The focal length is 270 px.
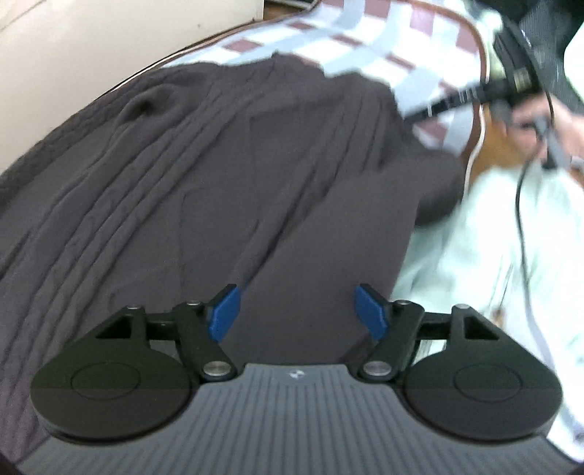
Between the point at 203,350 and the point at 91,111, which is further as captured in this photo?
the point at 91,111

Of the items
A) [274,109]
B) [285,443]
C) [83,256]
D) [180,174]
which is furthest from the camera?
[274,109]

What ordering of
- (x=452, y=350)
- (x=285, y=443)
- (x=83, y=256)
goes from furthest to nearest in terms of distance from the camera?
(x=83, y=256), (x=452, y=350), (x=285, y=443)

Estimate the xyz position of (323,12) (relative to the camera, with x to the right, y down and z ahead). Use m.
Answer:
(0.066, -0.584, 0.520)

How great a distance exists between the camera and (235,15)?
0.481 m

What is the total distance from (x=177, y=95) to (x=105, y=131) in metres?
0.108

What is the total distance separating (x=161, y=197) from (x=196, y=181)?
0.037 meters

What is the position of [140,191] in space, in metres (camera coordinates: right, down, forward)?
(-0.151, -0.045, 0.226)

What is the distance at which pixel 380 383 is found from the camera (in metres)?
0.058

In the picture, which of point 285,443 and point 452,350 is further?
point 452,350

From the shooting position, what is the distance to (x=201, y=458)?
3.5 centimetres

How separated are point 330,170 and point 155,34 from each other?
0.467m

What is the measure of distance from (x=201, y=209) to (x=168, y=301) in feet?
0.280

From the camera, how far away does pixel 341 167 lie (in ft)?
0.863

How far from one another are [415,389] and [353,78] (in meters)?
0.413

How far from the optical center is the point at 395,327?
8.3 centimetres

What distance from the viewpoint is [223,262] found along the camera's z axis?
207 mm

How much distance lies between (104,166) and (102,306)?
6.32 inches

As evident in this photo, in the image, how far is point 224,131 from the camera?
0.908 ft

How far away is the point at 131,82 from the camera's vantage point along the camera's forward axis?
0.290 meters

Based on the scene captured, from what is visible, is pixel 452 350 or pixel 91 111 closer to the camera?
pixel 452 350

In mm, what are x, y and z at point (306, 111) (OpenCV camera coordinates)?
(11, -157, 312)

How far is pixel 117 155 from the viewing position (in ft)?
0.807
